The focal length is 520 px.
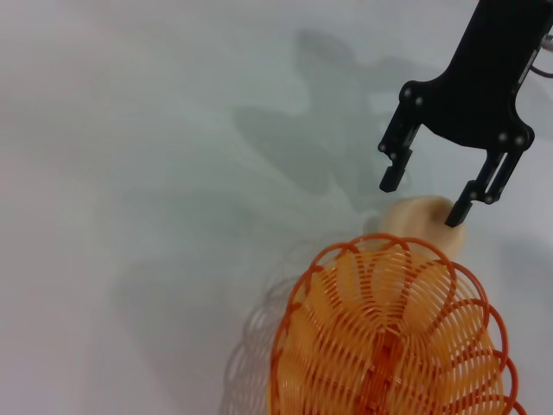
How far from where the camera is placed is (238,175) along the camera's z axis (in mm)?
391

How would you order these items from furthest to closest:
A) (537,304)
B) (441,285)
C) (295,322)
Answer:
(537,304), (441,285), (295,322)

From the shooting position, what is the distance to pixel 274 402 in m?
0.243

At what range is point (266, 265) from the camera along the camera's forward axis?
34.8 cm

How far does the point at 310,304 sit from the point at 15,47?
300mm

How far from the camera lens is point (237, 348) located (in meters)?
0.306

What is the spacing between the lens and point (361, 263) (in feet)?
1.066

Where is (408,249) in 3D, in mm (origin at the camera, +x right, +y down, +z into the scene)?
(86, 25, 331)

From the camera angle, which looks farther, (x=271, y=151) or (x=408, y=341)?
(x=271, y=151)

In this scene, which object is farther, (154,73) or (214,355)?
(154,73)

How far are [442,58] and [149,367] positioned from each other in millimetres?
463

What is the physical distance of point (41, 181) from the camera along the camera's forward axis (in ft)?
1.111

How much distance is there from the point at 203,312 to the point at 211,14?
0.314 m

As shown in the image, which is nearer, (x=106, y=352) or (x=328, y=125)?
(x=106, y=352)

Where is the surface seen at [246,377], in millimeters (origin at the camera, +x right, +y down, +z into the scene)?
(-13, 94, 297)

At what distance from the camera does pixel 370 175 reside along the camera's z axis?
43.3 centimetres

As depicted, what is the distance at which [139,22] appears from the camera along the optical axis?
467 mm

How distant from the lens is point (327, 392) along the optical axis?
285mm

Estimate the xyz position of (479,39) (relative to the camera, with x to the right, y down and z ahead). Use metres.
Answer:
(0.121, -0.099, 0.308)

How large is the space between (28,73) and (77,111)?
51 mm

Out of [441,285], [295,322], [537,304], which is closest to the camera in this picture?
[295,322]

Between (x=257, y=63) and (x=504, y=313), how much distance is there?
0.292m

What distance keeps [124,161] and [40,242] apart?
0.276 ft
